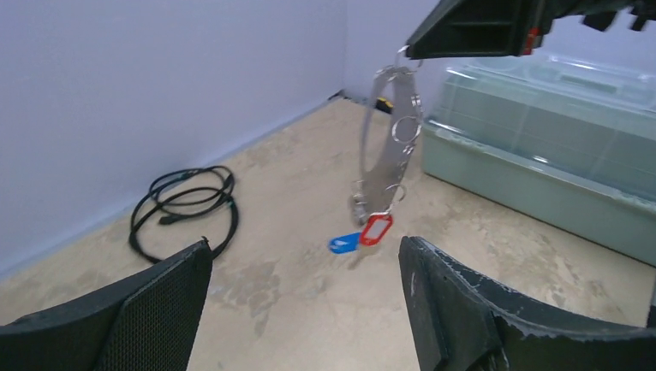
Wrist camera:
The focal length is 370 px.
(1) How far does the spot at <234, 198> lie from the point of view of this shot?
Solution: 0.633 m
(2) Give the depth of the spot at <591, 99> relative to the camera.
Solution: 0.487 m
(3) what is distance between the spot at <395, 327> and the spot at <12, 294>
Solution: 0.519 m
(4) Depth to the spot at <12, 294>, please.
Solution: 0.501 m
(5) For this photo, is the spot at <395, 327> or the spot at <96, 150> closer to the camera?
Solution: the spot at <395, 327>
